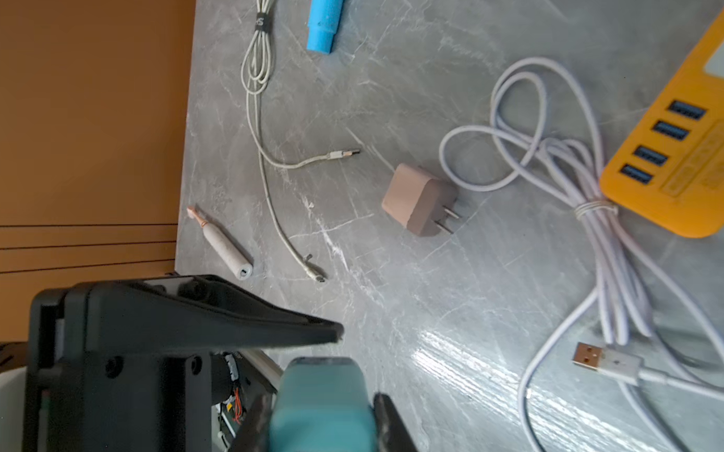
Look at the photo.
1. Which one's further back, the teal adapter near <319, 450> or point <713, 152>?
point <713, 152>
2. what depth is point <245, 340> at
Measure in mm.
112 mm
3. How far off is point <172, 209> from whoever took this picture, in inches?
27.3 in
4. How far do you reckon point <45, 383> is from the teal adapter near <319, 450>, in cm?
9.2 cm
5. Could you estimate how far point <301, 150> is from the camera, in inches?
15.9 in
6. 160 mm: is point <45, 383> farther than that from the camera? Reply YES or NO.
NO
